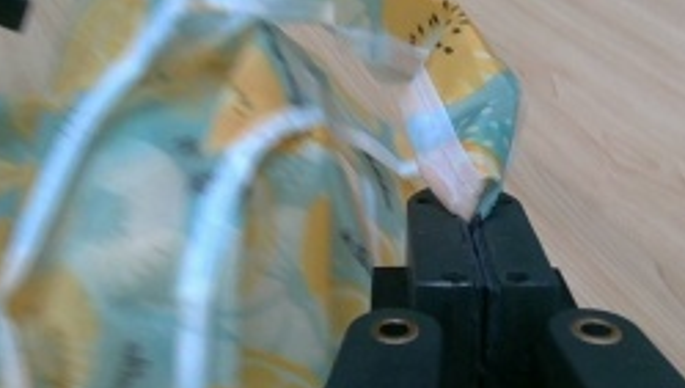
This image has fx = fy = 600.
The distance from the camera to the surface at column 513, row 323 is 7.7 centimetres.
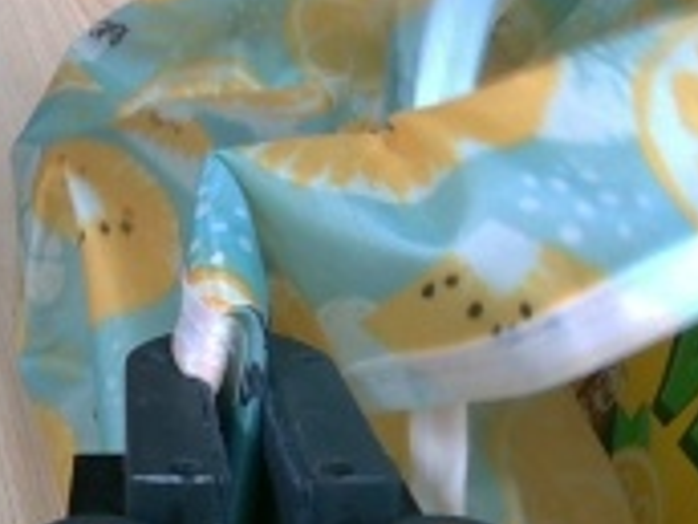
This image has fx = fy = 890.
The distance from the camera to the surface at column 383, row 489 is 7.7 centimetres.
